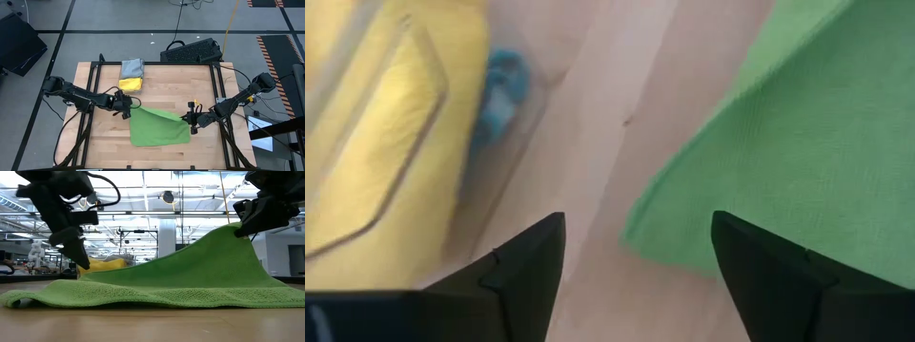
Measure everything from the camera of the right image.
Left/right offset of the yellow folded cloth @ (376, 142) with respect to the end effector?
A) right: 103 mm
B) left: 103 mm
B

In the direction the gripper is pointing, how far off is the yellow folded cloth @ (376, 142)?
20 mm

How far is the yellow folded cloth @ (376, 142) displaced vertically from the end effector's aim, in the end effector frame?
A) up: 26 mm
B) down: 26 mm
A

